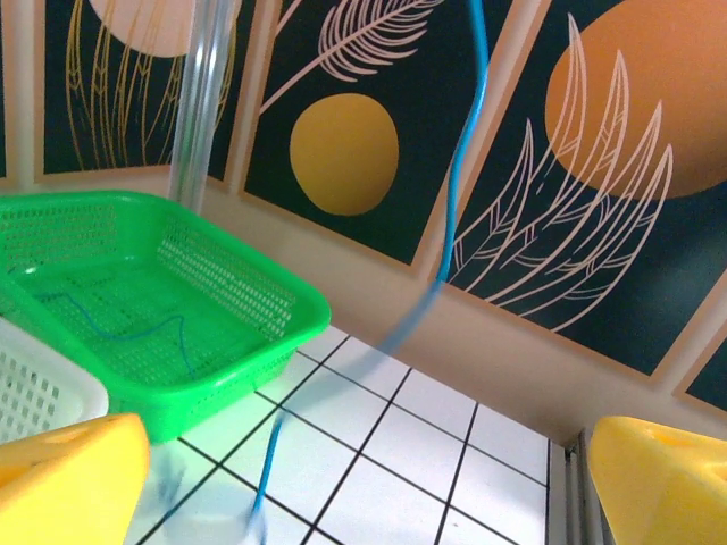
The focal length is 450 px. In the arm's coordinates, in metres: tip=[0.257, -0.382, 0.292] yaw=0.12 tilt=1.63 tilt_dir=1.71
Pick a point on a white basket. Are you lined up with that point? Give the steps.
White basket: at (47, 392)
Spot straight below the gripper: below the image
Gap right in the image ≈ -0.174 m
Gap up in the image ≈ 0.181 m
Image right, in the arm's axes = (cos(yaw), sin(yaw)) = (cos(0.12), sin(0.12)) = (0.993, 0.120)
Image up, in the arm's axes = (-sin(yaw), cos(yaw)) = (-0.120, 0.993)
Move = gap right × image right + gap up × image up = -0.174 × (0.993, 0.120) + 0.181 × (-0.120, 0.993) = (-0.195, 0.159) m
Goal = tip + move = (0.257, -0.382) + (-0.195, 0.159) = (0.062, -0.223) m
Length of the move = √((-0.195)² + 0.159²) = 0.252 m
Lined up (within 0.02 m)? 0.252 ≥ 0.02, so no
